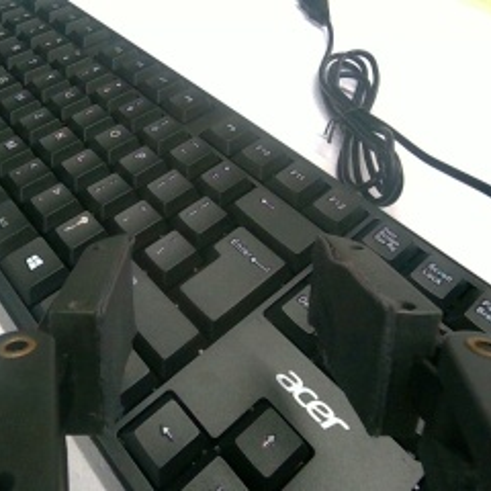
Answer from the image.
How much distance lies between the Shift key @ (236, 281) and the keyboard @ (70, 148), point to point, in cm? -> 9.3
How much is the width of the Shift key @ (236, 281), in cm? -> 1.9
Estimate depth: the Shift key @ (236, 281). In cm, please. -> 14.4
